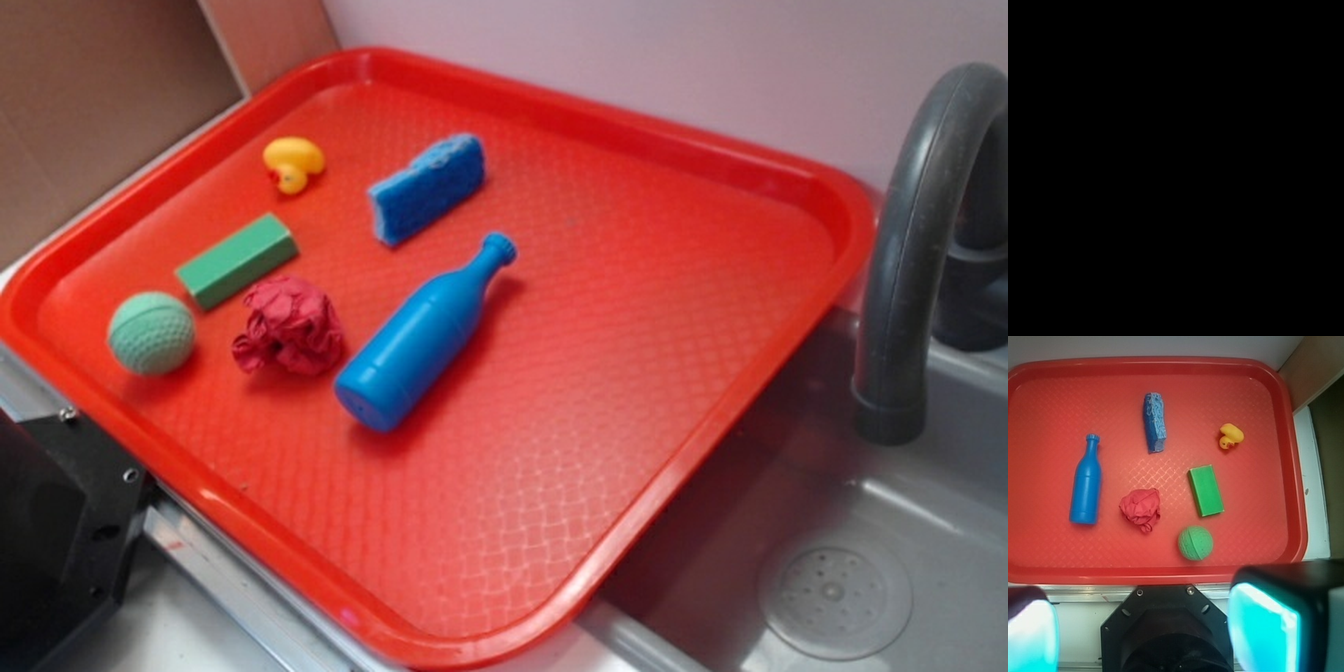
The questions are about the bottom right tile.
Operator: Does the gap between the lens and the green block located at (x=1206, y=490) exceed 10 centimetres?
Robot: yes
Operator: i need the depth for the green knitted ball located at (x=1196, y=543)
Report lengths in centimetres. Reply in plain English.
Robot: The green knitted ball located at (x=1196, y=543) has a depth from the camera of 27.6 centimetres.
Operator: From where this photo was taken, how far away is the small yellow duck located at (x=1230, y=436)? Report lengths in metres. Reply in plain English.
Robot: Along the camera's viewing axis, the small yellow duck located at (x=1230, y=436) is 0.320 metres out.
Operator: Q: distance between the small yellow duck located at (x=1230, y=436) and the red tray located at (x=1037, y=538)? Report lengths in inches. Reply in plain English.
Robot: Measured in 3D, the distance from the small yellow duck located at (x=1230, y=436) to the red tray located at (x=1037, y=538) is 11.4 inches.
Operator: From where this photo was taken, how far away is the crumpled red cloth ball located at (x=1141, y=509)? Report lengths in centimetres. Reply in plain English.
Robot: The depth of the crumpled red cloth ball located at (x=1141, y=509) is 27.8 centimetres.
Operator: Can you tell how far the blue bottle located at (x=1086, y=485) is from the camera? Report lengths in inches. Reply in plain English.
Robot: The distance between the lens and the blue bottle located at (x=1086, y=485) is 10.7 inches.
